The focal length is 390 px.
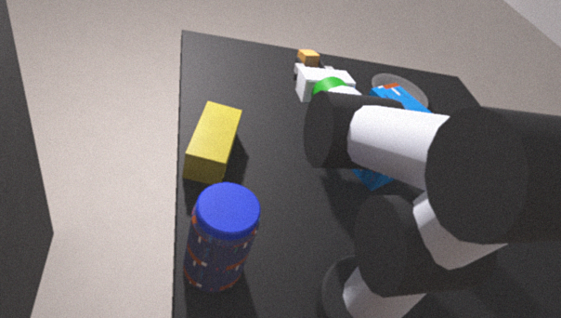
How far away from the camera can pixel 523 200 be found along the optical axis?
24.3cm

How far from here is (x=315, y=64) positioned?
784 millimetres

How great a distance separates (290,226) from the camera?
615mm

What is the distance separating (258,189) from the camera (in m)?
0.652

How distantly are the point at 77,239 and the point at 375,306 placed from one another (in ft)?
4.193

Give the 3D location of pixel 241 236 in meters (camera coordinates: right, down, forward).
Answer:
(-0.043, 0.084, 0.435)

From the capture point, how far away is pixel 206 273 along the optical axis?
0.478 metres

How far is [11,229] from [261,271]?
0.771 m

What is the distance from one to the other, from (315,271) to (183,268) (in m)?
0.183

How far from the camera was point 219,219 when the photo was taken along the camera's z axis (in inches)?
17.03

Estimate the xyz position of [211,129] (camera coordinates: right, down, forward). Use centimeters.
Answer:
(-11.1, -4.8, 64.1)

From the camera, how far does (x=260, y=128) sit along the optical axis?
0.759m

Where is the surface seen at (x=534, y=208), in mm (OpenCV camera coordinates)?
(167, 33, 246)

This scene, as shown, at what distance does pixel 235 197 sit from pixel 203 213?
0.042 metres

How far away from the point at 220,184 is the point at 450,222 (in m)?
0.261

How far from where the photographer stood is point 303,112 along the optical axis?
32.75 inches

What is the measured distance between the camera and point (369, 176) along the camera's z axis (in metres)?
0.708
